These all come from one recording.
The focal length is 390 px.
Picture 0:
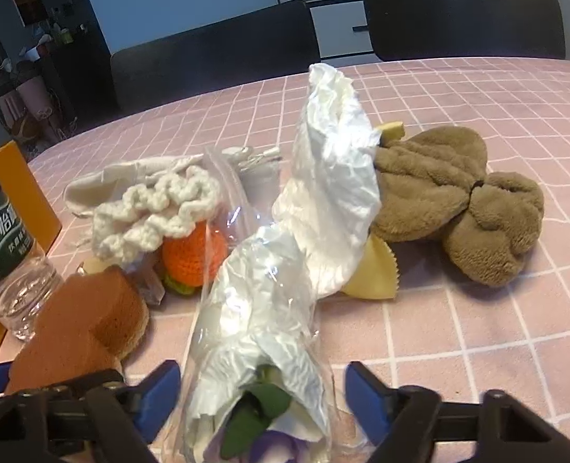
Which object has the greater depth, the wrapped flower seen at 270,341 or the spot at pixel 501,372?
spot at pixel 501,372
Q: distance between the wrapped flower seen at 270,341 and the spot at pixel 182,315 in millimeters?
146
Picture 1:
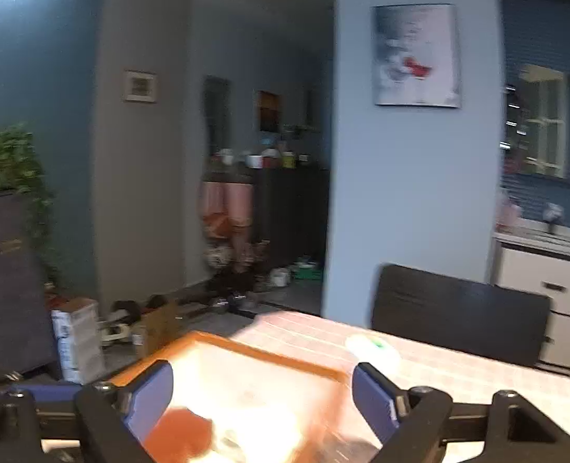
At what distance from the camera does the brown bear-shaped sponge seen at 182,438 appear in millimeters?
402
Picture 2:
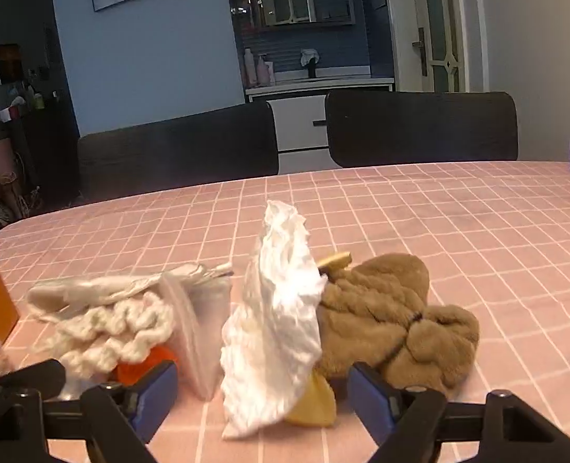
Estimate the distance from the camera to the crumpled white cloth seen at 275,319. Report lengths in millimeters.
172
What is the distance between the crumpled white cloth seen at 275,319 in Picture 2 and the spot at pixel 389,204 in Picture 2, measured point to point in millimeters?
389
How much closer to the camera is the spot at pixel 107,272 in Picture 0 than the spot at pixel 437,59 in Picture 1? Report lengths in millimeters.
1545
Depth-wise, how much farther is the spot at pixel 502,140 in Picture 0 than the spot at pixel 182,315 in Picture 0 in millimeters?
94
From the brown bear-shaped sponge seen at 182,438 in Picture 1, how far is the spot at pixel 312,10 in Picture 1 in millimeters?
3400
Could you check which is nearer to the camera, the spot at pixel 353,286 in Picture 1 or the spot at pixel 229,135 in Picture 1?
spot at pixel 353,286 in Picture 1
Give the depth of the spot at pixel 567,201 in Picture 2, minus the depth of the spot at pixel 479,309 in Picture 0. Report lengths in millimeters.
293
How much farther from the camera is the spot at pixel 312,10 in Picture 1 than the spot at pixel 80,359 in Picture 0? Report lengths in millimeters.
2815
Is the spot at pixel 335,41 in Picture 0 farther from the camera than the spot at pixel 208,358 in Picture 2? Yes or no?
Yes.
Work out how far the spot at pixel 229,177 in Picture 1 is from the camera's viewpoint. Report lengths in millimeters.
3145
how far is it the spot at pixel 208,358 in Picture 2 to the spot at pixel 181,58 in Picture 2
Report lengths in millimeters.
1840
